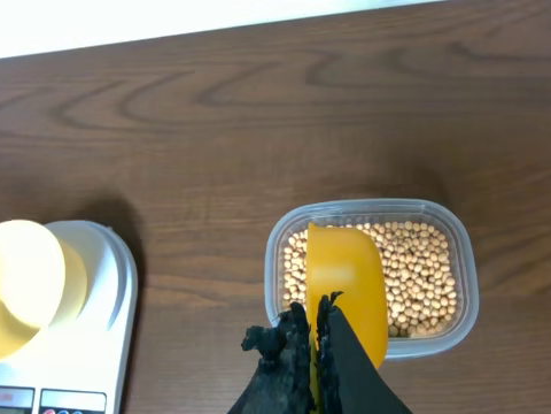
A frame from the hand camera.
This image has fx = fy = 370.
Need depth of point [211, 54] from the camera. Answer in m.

About 0.478 m.

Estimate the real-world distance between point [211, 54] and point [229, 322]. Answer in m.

About 0.327 m.

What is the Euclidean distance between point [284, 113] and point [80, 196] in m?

About 0.255 m.

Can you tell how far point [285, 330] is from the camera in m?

About 0.085 m.

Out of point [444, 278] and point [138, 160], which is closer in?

Point [444, 278].

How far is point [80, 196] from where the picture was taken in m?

About 0.448 m.

